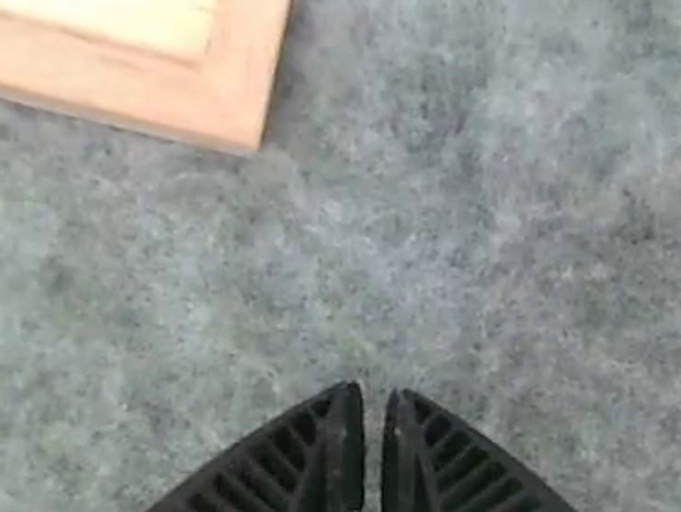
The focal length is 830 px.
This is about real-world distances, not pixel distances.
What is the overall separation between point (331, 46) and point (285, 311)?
0.145 feet

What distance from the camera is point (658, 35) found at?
148 millimetres

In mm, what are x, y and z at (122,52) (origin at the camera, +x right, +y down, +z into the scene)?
(-32, -30, 127)

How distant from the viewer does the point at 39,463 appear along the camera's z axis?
129mm

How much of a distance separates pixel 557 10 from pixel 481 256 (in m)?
0.045

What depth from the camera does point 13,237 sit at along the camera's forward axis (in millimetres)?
129

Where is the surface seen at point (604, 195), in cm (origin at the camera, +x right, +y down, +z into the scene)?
(4.7, -1.1, 14.5)

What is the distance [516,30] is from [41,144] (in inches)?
3.15

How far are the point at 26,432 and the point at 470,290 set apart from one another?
0.240 ft

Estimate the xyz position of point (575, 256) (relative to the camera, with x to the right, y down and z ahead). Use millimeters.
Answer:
(41, 0, 144)

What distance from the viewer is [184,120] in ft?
0.420

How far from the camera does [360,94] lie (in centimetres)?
13.9

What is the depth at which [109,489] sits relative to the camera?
0.130 metres

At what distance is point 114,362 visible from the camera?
13.1 cm

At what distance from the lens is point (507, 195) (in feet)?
0.466

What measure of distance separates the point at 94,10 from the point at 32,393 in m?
0.059

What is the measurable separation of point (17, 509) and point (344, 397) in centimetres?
5.2

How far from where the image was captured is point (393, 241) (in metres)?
0.139
